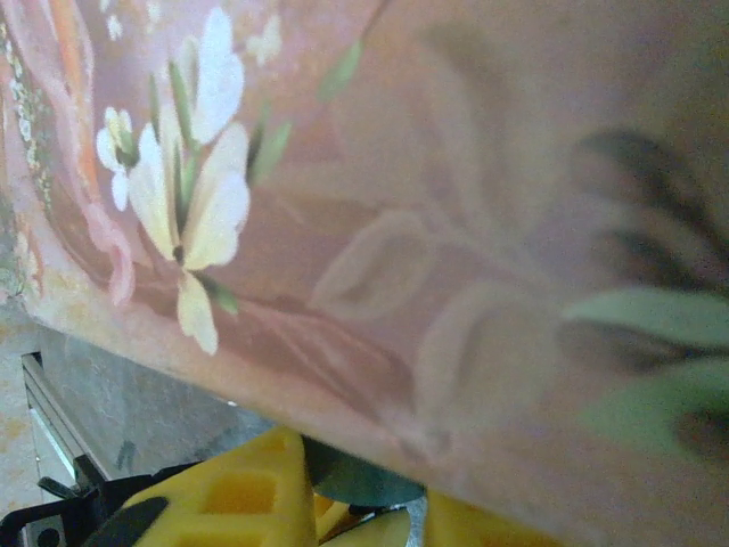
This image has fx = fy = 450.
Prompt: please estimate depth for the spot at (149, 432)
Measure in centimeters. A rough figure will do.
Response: 31 centimeters.

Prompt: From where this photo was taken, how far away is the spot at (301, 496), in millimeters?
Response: 62 millimeters.

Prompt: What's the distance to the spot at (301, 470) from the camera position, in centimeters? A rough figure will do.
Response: 7 centimeters.

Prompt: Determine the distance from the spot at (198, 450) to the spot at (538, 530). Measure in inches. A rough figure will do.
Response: 10 inches.

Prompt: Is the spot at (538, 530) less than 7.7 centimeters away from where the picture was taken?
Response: Yes.

